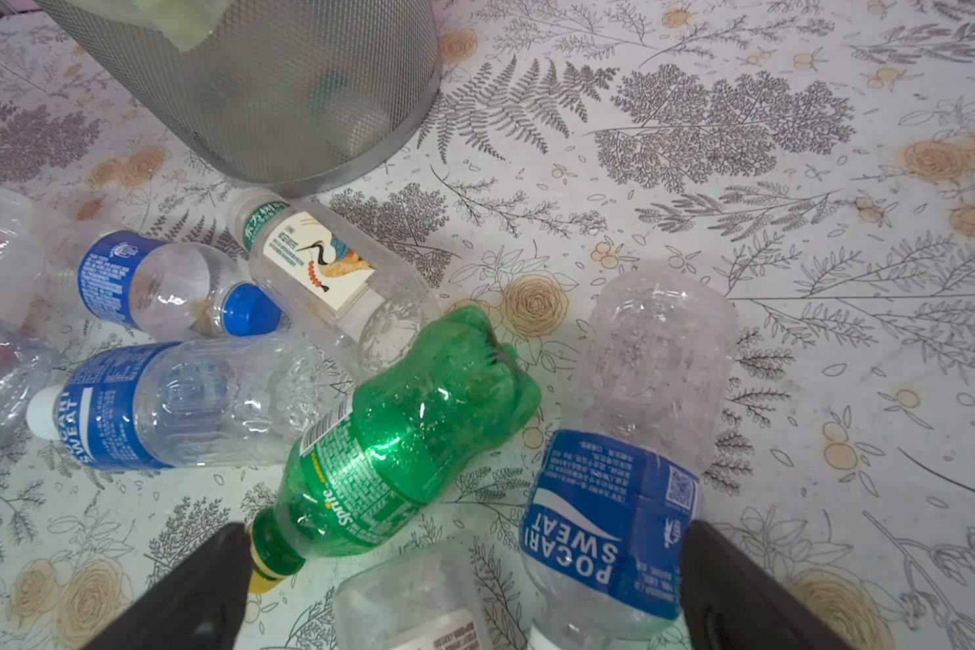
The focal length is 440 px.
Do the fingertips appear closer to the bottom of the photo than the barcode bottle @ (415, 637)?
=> No.
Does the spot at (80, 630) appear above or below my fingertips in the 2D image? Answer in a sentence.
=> The spot at (80, 630) appears below the fingertips in the 2D image.
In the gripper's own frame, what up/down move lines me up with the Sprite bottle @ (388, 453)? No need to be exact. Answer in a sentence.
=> The up/down move of the end effector in its own frame that lines it up with the Sprite bottle @ (388, 453) is 5 centimetres down.
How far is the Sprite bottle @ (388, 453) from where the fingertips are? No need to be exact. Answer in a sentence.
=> Distance from the claw tips to the Sprite bottle @ (388, 453) is estimated at 9 centimetres.
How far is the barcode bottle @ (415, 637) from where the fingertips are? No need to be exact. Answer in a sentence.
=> Distance from the claw tips to the barcode bottle @ (415, 637) is estimated at 9 centimetres.
